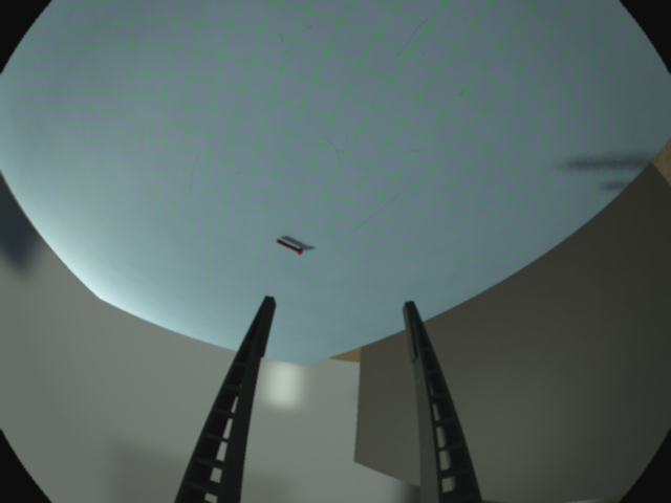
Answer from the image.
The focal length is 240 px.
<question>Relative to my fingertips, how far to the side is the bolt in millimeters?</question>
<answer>Left by 46mm.</answer>
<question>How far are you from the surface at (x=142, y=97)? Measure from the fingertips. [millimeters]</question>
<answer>181mm.</answer>
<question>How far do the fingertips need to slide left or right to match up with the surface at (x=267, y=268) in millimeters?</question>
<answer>Left by 81mm.</answer>
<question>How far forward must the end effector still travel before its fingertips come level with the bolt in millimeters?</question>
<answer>92mm.</answer>
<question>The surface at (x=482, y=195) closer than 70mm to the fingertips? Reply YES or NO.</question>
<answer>NO.</answer>
